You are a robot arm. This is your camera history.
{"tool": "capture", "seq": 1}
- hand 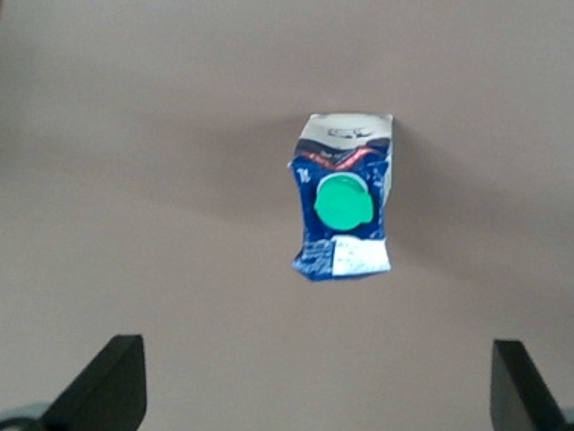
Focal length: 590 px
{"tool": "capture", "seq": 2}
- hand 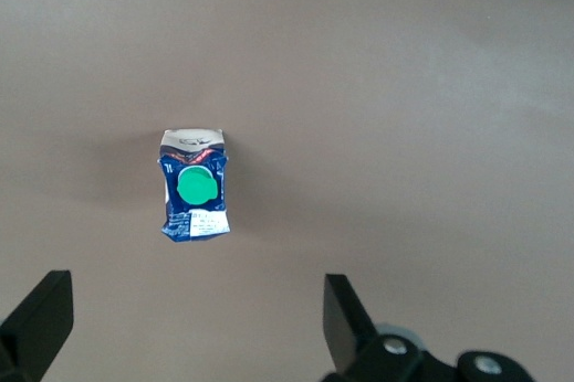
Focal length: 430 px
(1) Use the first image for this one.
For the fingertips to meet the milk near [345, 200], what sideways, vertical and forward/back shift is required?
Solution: In the tool frame, the milk near [345, 200] is offset from the fingertips by 0.3 cm right, 0.2 cm up and 18.8 cm forward.
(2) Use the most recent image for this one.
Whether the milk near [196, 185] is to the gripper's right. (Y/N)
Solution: N
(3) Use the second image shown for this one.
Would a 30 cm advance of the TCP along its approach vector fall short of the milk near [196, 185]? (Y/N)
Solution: N
